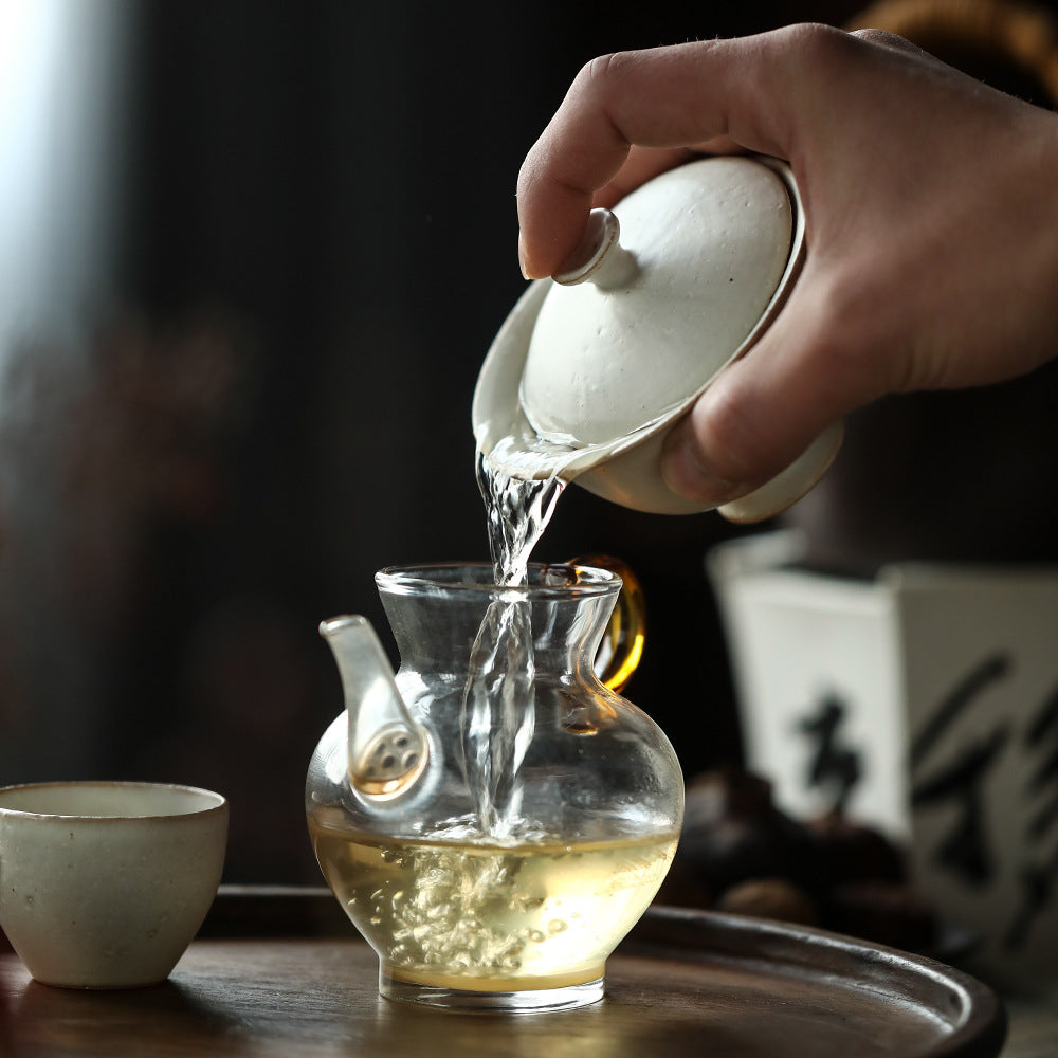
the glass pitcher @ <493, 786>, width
About 0.089 metres across.
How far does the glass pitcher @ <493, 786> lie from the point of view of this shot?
0.553 metres, roughly.
